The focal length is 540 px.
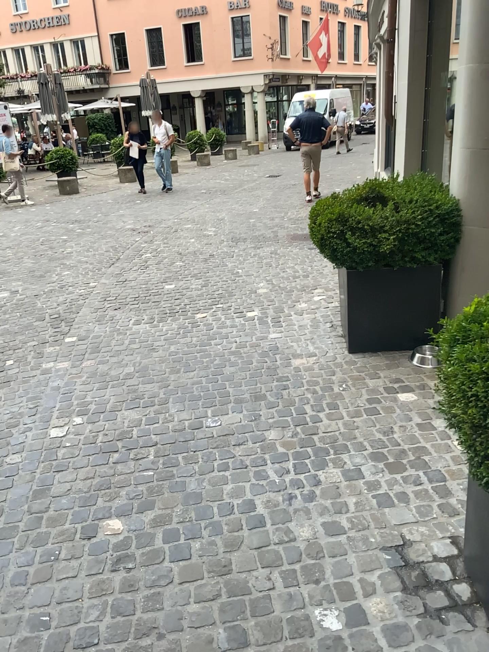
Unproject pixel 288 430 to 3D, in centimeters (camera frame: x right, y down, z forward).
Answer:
(24, 59, 289)

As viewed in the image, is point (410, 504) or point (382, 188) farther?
point (382, 188)

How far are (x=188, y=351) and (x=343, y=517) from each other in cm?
204

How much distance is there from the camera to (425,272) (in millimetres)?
3516

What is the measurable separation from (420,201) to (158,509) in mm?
2336

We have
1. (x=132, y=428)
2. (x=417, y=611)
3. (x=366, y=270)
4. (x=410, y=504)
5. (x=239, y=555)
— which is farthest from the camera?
(x=366, y=270)

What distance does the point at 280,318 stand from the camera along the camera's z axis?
4.45 metres

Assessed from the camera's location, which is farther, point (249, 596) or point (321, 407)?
point (321, 407)

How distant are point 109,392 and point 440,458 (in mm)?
2045

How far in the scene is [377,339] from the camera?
3.68 metres

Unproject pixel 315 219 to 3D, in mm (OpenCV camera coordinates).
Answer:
(476, -656, 3568)

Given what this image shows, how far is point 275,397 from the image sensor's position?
10.6 ft

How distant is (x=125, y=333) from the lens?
14.8 ft

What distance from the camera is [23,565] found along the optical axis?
2.14m

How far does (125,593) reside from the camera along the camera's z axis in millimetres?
1956

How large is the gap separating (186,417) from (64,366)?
1339 millimetres

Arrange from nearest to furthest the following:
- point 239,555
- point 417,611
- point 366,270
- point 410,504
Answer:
point 417,611 < point 239,555 < point 410,504 < point 366,270

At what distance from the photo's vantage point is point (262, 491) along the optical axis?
244cm

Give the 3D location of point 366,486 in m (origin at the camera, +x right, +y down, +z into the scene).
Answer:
(0.54, 0.74, 2.40)

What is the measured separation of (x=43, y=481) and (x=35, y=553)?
0.50m

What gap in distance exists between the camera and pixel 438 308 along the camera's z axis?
358 cm

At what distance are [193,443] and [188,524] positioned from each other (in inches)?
24.6

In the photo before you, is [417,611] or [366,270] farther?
[366,270]
